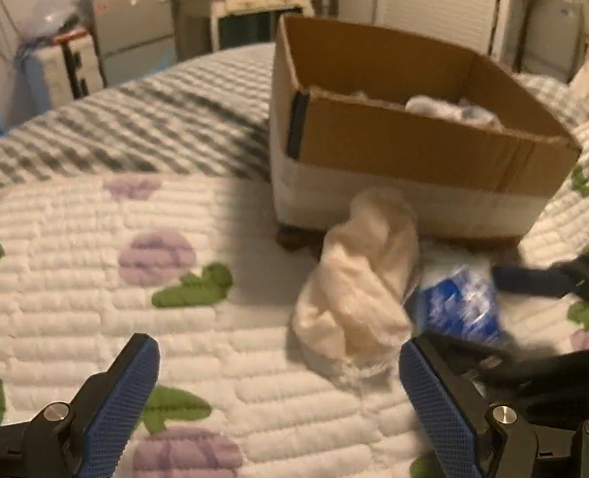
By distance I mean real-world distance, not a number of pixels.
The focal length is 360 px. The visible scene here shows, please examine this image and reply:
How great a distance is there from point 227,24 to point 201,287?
7.120 ft

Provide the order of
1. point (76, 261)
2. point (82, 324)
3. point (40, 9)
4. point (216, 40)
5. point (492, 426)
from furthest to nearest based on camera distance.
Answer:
point (216, 40) > point (40, 9) > point (76, 261) > point (82, 324) > point (492, 426)

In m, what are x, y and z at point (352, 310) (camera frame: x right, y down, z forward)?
(0.027, 0.033, 0.166)

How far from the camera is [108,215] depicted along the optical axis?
218 mm

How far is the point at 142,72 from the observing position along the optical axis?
145.7cm

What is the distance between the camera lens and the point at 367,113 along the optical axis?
0.164 metres

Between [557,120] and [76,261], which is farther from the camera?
[557,120]

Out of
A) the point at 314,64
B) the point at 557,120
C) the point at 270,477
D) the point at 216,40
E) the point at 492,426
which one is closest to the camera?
the point at 492,426

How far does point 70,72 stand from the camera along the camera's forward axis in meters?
1.156

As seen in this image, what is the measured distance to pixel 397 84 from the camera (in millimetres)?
331

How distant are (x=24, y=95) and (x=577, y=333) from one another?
2.084 meters

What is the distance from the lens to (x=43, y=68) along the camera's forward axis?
1056 millimetres

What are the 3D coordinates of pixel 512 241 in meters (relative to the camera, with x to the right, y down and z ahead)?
(0.180, 0.001, 0.257)

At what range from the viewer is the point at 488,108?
30.5cm

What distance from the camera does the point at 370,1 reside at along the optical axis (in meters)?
1.992

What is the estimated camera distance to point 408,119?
6.57 inches

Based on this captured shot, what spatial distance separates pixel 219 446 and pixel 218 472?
12mm

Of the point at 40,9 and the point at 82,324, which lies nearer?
the point at 82,324

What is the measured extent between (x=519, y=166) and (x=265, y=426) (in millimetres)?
209

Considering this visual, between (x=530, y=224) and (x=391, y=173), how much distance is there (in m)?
0.149

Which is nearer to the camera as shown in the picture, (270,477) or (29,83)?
(270,477)

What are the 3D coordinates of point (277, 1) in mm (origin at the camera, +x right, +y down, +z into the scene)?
(-76, -1352, 1715)

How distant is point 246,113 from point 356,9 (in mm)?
2335
